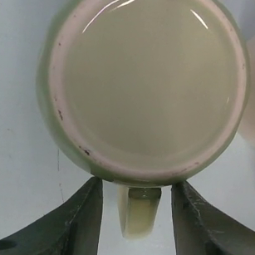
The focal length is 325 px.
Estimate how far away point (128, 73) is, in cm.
11.1
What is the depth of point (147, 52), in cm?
11.1
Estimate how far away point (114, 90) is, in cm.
11.1
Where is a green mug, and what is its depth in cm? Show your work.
Pixel: (145, 75)
Endpoints: (70, 158), (215, 0)
Span in pixels = sqrt((215 - 70)^2 + (158 - 0)^2) = 214 px
Real span ≈ 7.7 cm
Distance from the camera = focal length * real span / span in pixels = 325 * 7.7 / 214 = 11.7 cm
